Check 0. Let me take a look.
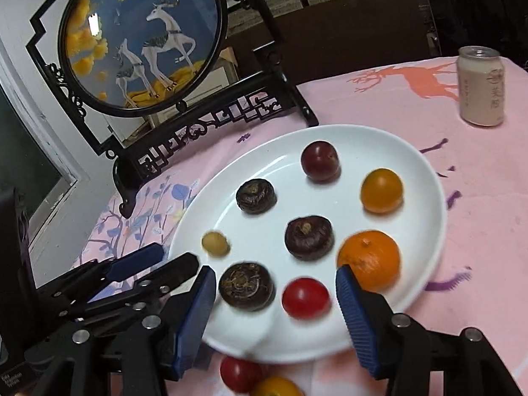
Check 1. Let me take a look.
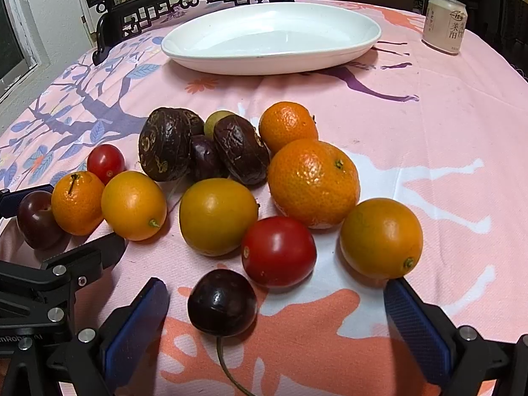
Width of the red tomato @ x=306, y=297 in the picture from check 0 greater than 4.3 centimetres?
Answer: No
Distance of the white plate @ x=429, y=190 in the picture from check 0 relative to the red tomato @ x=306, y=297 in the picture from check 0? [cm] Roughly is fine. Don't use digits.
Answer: Thirteen centimetres
